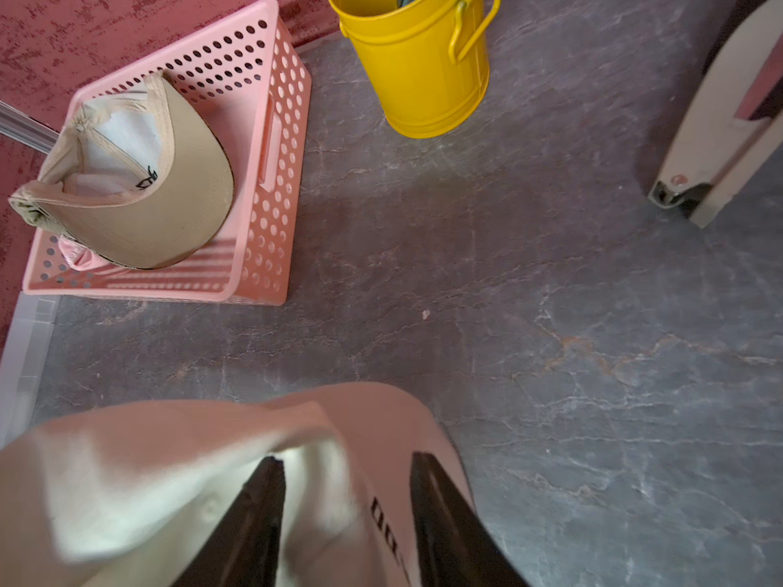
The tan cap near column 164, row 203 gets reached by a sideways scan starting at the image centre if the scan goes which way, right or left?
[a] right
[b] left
b
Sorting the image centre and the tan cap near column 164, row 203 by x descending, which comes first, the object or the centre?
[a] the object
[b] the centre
b
